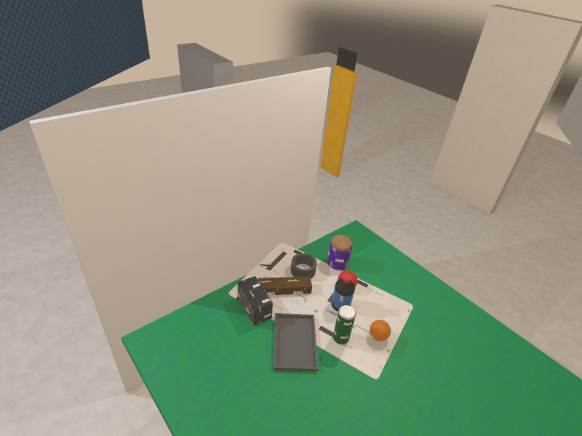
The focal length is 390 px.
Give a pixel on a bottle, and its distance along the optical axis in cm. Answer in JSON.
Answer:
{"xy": [343, 292], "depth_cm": 126.8}

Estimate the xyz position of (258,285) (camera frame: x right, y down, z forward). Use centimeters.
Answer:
(-10.8, 22.6, 129.2)

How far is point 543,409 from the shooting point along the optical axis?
1.11 metres

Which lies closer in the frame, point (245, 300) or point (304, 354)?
point (304, 354)

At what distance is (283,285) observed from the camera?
1356 millimetres

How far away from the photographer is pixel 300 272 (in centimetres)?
141.0

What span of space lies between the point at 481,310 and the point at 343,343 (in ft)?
1.79

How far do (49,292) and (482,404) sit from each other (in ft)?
7.43

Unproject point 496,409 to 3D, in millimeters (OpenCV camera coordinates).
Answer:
(580, 541, 1096)

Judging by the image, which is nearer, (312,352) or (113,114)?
(113,114)

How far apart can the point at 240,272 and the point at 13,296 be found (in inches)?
54.67

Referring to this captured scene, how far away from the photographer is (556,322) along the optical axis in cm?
236.1

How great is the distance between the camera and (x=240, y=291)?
129.6cm

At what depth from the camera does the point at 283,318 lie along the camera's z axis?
1285 millimetres

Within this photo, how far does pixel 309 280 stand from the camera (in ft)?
4.53

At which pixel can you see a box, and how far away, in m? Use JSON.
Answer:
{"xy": [286, 285], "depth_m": 1.357}

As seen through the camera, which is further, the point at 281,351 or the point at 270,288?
the point at 270,288

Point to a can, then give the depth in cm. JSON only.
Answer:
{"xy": [344, 324], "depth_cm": 116.2}

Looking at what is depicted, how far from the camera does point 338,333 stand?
47.16 inches

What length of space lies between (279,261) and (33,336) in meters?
1.47
